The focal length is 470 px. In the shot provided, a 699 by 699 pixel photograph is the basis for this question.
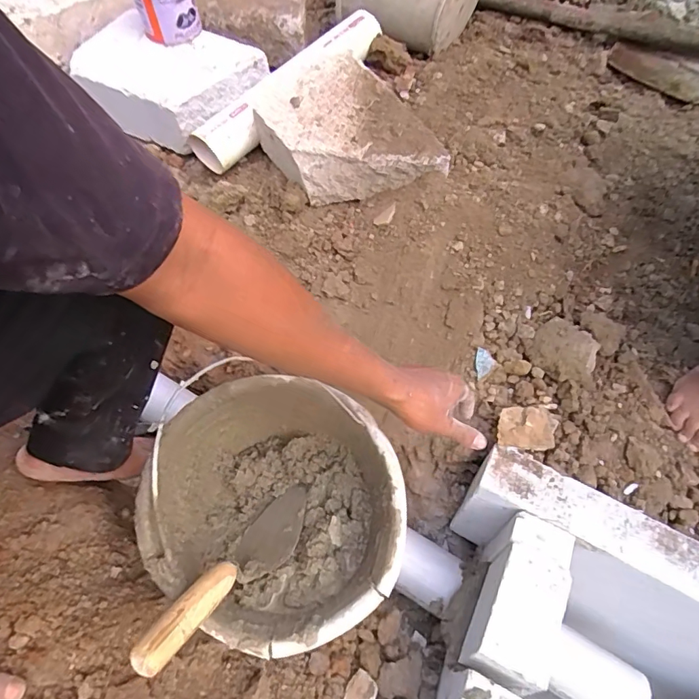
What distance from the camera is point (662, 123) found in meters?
0.862

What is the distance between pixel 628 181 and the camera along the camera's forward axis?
31.54 inches

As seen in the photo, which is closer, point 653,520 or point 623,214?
point 653,520

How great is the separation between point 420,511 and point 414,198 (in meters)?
0.502

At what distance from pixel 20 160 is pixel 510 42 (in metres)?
1.021

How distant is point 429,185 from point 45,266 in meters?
0.590

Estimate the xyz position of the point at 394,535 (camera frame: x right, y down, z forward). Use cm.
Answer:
(4.9, 20.4, 51.9)

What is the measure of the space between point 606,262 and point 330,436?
1.719 feet

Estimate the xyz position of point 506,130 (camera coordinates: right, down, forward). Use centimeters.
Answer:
(26.7, -37.2, 80.5)

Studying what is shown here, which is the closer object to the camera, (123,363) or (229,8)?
(123,363)

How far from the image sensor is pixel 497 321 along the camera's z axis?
723 millimetres

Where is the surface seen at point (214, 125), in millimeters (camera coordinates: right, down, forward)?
(-213, -351, 743)

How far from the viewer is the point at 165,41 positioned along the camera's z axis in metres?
0.771

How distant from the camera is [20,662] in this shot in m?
0.473

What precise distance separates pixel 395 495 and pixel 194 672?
11.49 inches

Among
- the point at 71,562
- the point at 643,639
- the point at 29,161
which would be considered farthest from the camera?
the point at 643,639

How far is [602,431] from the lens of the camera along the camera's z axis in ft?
2.190

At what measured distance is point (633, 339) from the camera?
74.6 centimetres

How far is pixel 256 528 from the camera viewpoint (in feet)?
2.032

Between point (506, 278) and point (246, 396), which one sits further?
point (506, 278)

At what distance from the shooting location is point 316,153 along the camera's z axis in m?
0.703

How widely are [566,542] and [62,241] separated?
60.6 cm

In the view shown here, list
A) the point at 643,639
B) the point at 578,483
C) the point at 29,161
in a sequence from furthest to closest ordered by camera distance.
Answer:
the point at 643,639, the point at 578,483, the point at 29,161
